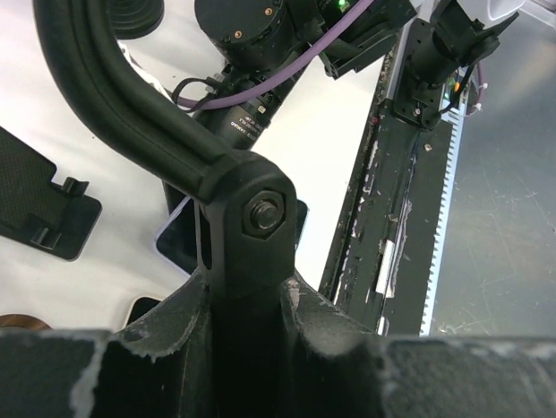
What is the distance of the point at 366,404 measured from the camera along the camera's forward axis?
0.042m

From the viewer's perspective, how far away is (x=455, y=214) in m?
0.545

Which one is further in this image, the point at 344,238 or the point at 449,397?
the point at 344,238

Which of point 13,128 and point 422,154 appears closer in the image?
point 13,128

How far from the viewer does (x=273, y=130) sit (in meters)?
0.503

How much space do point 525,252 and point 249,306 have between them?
0.582 m

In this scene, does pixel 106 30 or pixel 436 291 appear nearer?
pixel 106 30

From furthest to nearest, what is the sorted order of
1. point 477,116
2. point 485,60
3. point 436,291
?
point 485,60 → point 477,116 → point 436,291

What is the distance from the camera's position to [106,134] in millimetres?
76

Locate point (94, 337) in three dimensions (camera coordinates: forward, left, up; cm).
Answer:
(3.7, 1.8, -1.3)

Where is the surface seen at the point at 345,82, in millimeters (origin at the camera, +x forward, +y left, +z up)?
(565, -96, 183)

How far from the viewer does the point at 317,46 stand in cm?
27.7

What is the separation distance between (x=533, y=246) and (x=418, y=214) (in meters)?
0.186

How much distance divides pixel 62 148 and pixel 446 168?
0.502 metres

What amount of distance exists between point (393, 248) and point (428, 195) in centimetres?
9.9

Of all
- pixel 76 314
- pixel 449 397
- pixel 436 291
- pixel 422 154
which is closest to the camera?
pixel 449 397

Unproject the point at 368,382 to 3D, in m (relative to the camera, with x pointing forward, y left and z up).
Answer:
(0.041, -0.009, -0.018)

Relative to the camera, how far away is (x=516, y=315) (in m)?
0.523

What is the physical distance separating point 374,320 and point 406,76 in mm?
359

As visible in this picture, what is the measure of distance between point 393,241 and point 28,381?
0.501m

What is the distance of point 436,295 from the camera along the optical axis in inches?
19.54

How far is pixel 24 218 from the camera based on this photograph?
0.312 m

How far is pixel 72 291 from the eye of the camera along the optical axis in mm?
374
